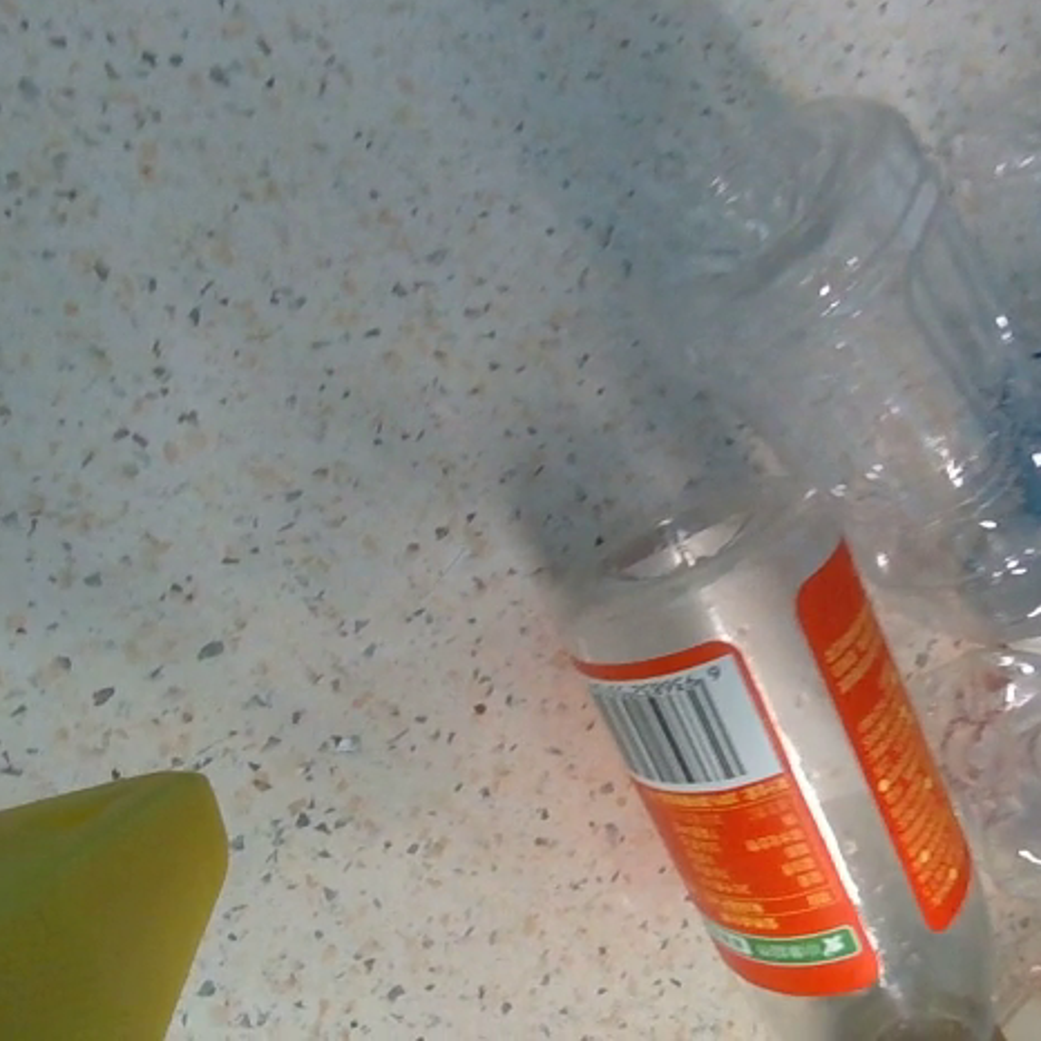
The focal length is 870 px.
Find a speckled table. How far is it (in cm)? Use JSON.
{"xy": [215, 418], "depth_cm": 16.7}
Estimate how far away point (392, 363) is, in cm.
18.3
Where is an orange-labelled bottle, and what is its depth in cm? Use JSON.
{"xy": [785, 796], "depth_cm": 14.9}
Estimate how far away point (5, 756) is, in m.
0.147
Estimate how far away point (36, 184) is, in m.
0.156
